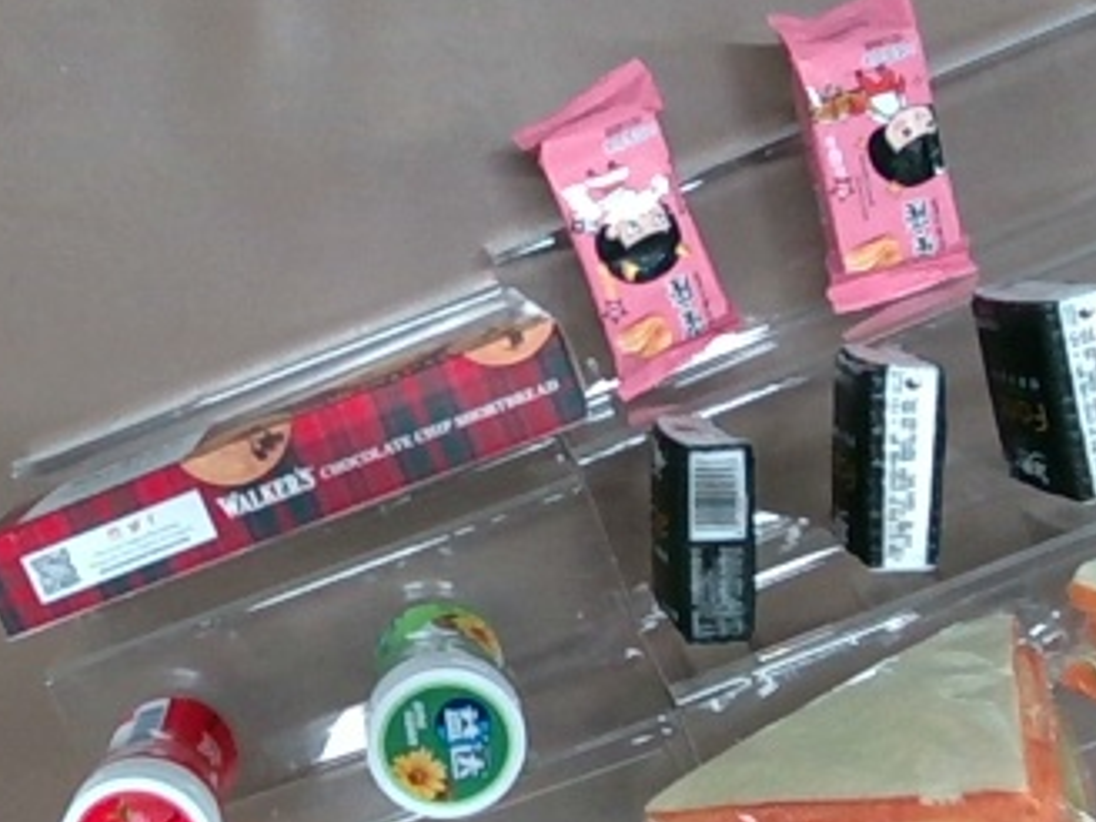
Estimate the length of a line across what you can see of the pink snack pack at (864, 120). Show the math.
Physical size ~ 11.8 cm
Endpoints: (838, 7), (905, 297)
Size in the image = sqrt((905 - 838)**2 + (297 - 7)**2) = 298 px
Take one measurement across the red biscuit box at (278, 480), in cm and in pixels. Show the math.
Physical size ~ 4.4 cm
Endpoints: (255, 421), (297, 530)
Size in the image = sqrt((297 - 255)**2 + (530 - 421)**2) = 117 px
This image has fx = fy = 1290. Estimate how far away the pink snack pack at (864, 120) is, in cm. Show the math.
Depth = focal length * physical size / size in the image = 1290 * 11.8 / 298 = 51.1 cm
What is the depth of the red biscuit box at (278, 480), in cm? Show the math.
Depth = focal length * physical size / size in the image = 1290 * 4.4 / 117 = 48.5 cm
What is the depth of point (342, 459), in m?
0.48
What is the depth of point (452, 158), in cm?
56.8
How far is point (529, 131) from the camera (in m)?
0.52
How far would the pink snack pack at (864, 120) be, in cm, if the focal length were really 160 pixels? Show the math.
Depth = focal length * physical size / size in the image = 160 * 11.8 / 298 = 6.3 cm
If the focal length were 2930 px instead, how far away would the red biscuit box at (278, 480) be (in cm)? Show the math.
Depth = focal length * physical size / size in the image = 2930 * 4.4 / 117 = 110.2 cm
